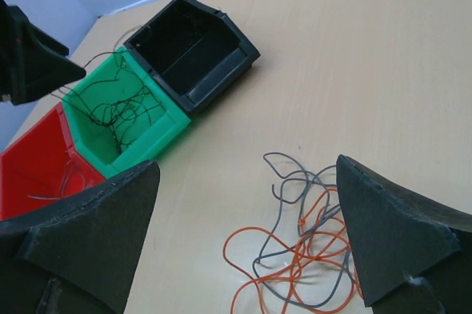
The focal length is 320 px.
Operator: my fingertips and the red bin at (43, 170), less than 10 in apart?
Robot: No
Operator: Give the horizontal offset in the image from the fingertips to the black plastic bin at (190, 48). [inches]
Robot: My estimate is 4.1 in left.
Operator: Give me the side offset to the green plastic bin at (123, 120), measured from the fingertips. [inches]
Robot: 8.0 in left or so.
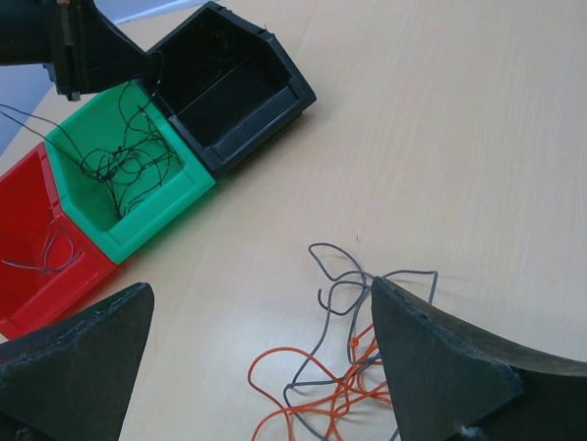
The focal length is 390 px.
Operator: my fingertips and the red bin at (30, 265), less than 39 in apart?
Robot: Yes
Operator: Give the horizontal offset in the image from the fingertips to the black plastic bin at (231, 89). [inches]
Robot: My estimate is 1.7 in left.
Operator: Give me the side offset to the green plastic bin at (152, 202), measured from the fingertips. [inches]
Robot: 4.0 in left or so.
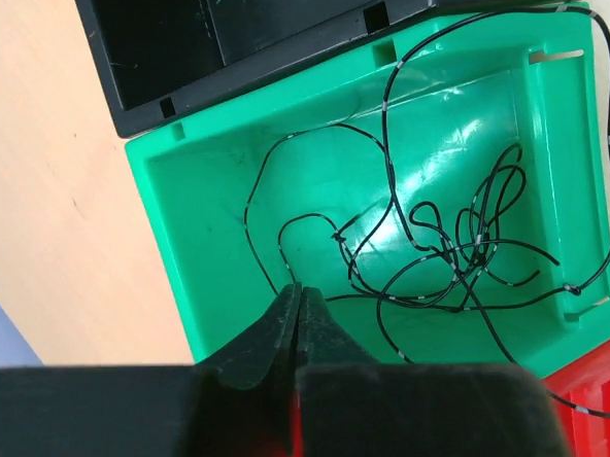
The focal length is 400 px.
Operator: my fingertips and the green plastic bin at (474, 96), less than 3 in apart?
Robot: No
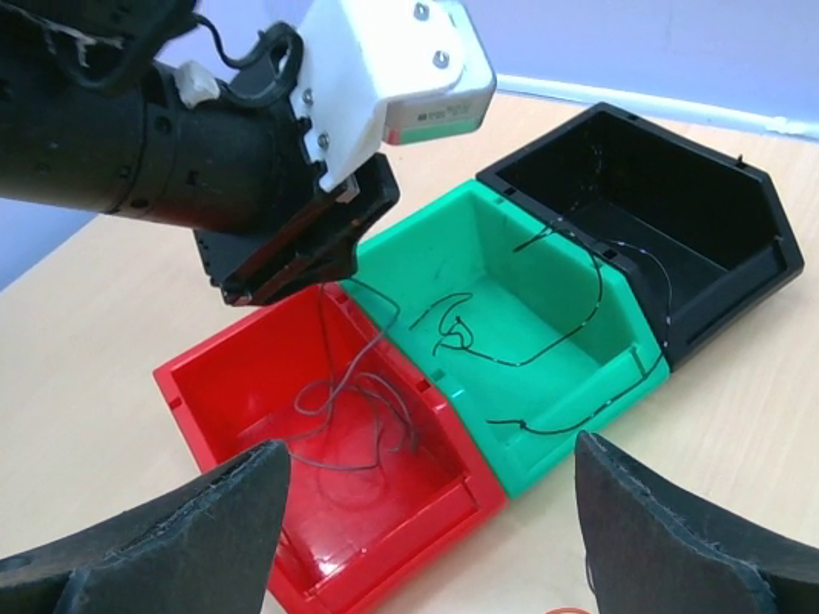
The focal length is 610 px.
Operator: my fingertips and the green plastic bin at (542, 352), less than 6 in apart?
Robot: No
